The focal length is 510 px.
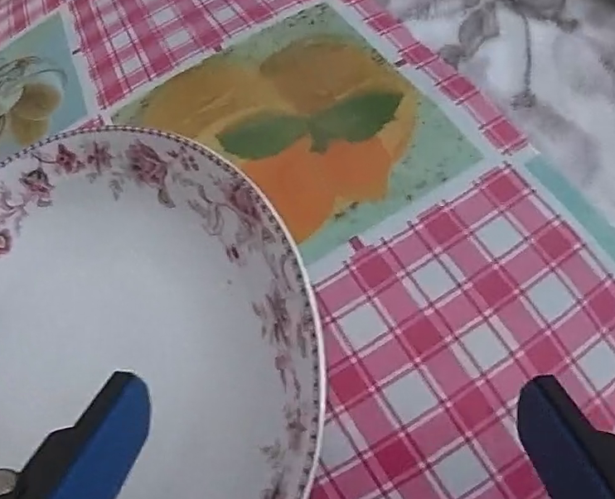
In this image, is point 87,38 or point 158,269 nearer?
point 158,269

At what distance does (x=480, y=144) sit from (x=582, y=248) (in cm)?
5.3

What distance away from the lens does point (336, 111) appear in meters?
0.192

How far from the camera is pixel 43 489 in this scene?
0.072m

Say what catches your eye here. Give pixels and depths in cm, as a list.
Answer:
- tablecloth (486, 314): 14.6 cm

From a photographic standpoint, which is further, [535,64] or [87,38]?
[87,38]

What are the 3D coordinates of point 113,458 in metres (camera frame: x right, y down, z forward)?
(-0.041, 0.044, 0.095)

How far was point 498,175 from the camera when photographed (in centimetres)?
16.7

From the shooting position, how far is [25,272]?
0.178 metres

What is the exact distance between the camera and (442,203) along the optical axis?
16.6cm

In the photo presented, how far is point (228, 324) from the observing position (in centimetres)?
15.4

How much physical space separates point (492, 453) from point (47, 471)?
0.366ft

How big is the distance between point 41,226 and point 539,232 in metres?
0.183

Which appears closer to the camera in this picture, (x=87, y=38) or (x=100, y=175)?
(x=100, y=175)

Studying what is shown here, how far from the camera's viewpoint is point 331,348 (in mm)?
151

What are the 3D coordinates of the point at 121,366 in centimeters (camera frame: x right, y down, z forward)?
(-6.2, 3.9, 15.8)

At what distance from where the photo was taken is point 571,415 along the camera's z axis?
8.5cm

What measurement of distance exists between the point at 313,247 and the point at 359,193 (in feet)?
0.083
